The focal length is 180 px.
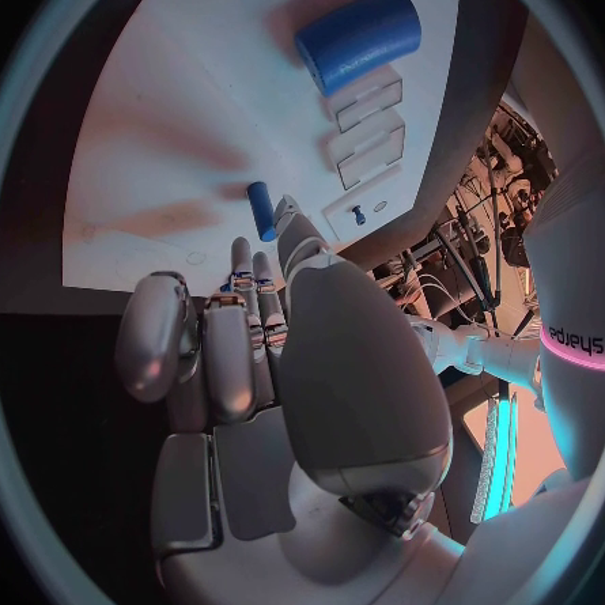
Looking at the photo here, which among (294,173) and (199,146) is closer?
(199,146)

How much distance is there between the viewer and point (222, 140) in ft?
0.31

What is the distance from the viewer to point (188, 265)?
0.20 meters

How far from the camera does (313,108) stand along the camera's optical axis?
0.324ft

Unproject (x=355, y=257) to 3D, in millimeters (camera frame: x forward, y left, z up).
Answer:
(454, -137, 92)

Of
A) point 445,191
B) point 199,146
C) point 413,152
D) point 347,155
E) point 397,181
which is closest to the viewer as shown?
point 199,146

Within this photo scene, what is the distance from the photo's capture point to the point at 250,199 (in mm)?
134

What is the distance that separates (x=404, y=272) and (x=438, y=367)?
1.22m

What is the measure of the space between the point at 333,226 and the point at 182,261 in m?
0.20

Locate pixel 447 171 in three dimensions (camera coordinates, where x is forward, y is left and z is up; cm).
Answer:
(23.0, -25.9, 18.5)

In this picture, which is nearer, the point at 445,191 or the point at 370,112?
the point at 370,112

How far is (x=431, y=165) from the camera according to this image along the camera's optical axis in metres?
0.20

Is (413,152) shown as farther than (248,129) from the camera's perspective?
Yes

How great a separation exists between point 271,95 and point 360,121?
6.7cm

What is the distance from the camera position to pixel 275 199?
168 mm

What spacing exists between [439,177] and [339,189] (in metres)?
0.22

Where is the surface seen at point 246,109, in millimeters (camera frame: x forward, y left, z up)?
(85, 35, 94)

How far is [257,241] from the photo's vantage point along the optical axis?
219 mm

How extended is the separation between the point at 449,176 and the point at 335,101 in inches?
11.91

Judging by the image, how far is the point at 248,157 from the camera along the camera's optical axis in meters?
0.12

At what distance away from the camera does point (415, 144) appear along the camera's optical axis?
0.16 meters

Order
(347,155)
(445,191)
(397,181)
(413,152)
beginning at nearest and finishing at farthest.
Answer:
(347,155)
(413,152)
(397,181)
(445,191)

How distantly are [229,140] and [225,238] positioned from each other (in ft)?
0.33
